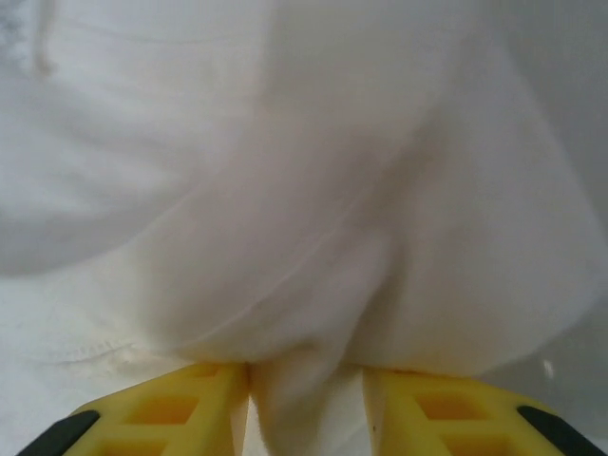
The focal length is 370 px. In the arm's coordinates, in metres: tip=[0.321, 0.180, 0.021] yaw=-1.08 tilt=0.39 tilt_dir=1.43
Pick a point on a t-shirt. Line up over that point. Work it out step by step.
T-shirt: at (313, 285)
Where the gripper would land: (305, 370)
Gap right in the picture ≈ 0.003 m
Gap up in the picture ≈ 0.023 m
Picture right, in the arm's axes = (cos(yaw), sin(yaw)) = (cos(-1.08), sin(-1.08)) = (0.471, -0.882)
Picture up, in the arm's axes = (-sin(yaw), cos(yaw)) = (0.882, 0.471)
Move = gap right · picture right + gap up · picture up = 0.003 · (0.471, -0.882) + 0.023 · (0.882, 0.471) = (0.022, 0.008) m
Goal = tip + move = (0.321, 0.180) + (0.022, 0.008) = (0.343, 0.188) m
Distance to move = √(0.022² + 0.008²) = 0.023 m
Lined up to begin with (within 0.02 m)? 0.023 ≥ 0.02, so no
